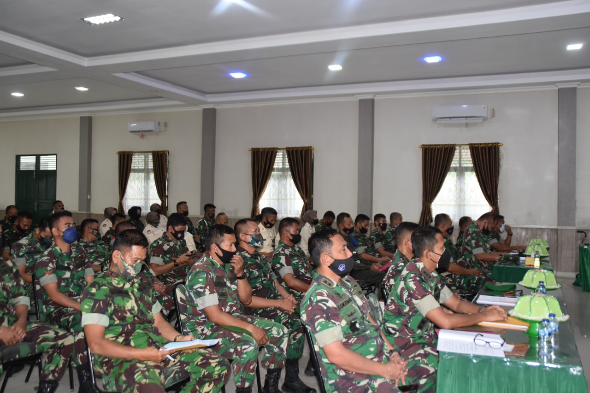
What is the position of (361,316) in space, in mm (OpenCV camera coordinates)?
(323, 588, 2385)

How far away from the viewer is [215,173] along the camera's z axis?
1095 centimetres

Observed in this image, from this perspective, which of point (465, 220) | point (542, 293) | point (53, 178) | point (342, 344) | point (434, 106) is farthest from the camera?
point (53, 178)

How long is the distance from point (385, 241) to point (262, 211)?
206 cm

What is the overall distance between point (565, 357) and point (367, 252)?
183 inches

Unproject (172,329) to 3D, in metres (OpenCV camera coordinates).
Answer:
(-0.71, 0.76, 2.81)

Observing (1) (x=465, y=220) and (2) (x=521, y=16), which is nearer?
(2) (x=521, y=16)

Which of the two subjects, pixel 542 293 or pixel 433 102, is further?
pixel 433 102

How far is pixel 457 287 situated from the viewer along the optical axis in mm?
5426

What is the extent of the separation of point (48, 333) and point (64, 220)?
0.97 m

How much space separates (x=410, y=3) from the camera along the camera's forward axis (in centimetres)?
533

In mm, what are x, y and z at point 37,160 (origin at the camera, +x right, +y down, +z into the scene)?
(-6826, -966, 12938)

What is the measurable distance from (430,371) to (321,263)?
0.84 meters

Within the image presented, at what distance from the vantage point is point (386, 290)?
11.3 ft

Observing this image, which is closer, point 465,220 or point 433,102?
point 465,220

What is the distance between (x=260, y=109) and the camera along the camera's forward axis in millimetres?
10523

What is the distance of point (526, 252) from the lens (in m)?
6.00

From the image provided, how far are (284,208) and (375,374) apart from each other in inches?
319

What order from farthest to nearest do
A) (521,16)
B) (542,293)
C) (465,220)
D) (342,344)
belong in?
(465,220)
(521,16)
(542,293)
(342,344)

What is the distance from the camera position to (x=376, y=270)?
5832 millimetres

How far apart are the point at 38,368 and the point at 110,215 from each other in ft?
16.0

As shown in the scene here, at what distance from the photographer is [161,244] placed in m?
4.89

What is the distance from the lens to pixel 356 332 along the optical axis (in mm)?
2359
